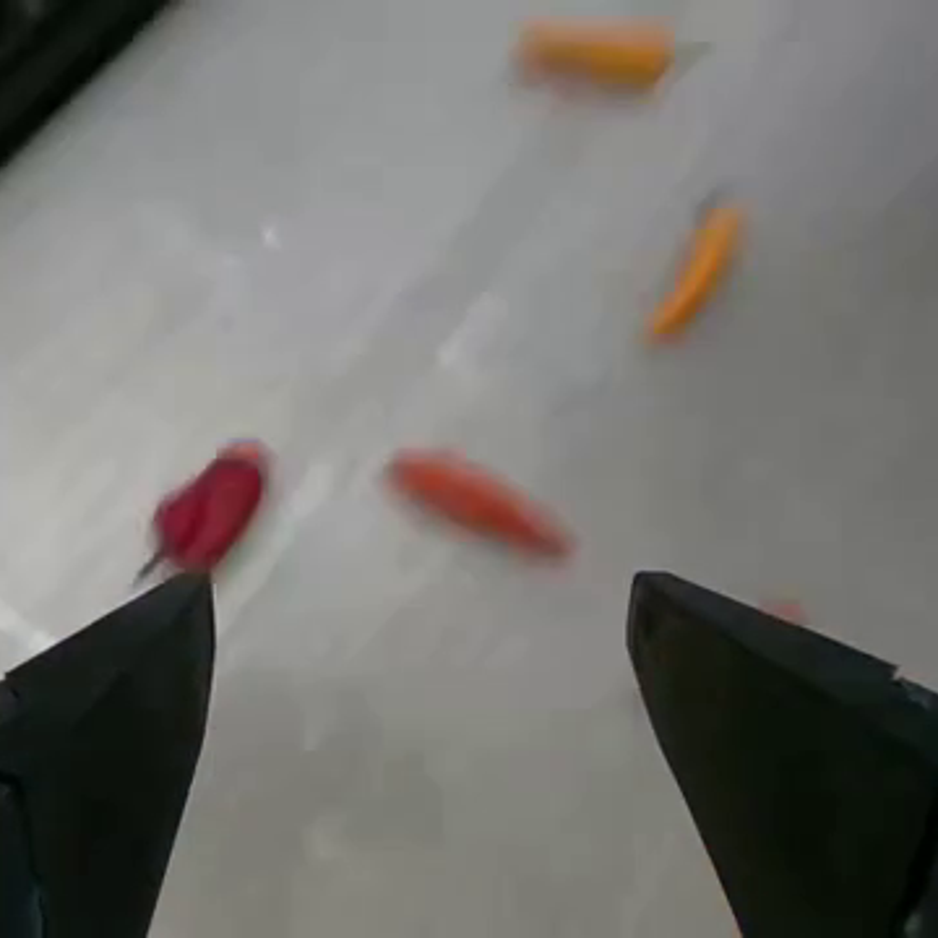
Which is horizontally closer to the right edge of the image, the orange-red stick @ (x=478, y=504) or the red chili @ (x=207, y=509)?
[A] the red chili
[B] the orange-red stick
[B] the orange-red stick
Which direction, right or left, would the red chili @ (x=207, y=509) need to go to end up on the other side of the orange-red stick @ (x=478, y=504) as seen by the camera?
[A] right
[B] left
[A] right
